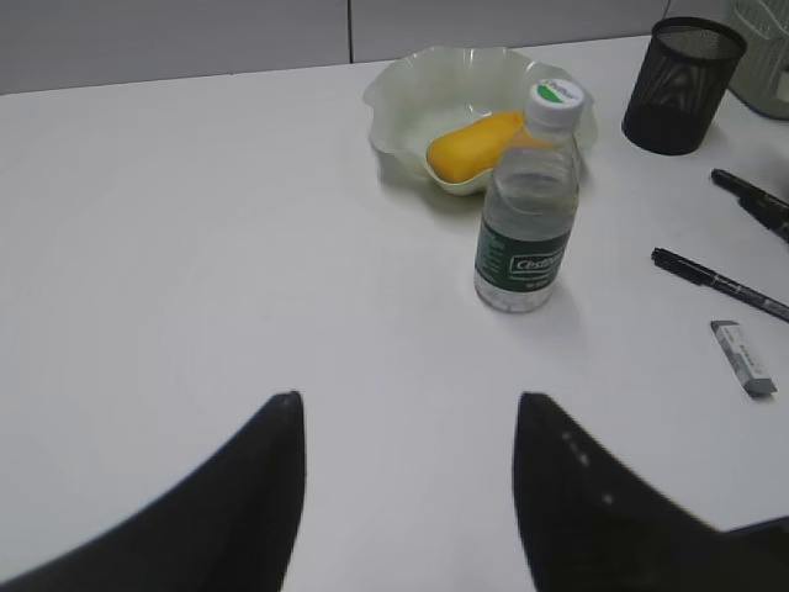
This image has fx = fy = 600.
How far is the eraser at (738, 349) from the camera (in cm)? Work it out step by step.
Actual size ≈ 6.0 cm
Opposite edges: (721, 320), (766, 398)
Apparent size = √((766 - 721)² + (398 - 320)²) = 90 px
Depth = focal length · actual size / apparent size = 600 · 6.0 / 90 = 40.0 cm
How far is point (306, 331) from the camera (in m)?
0.435
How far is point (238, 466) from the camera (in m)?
0.089
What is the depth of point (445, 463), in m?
0.368
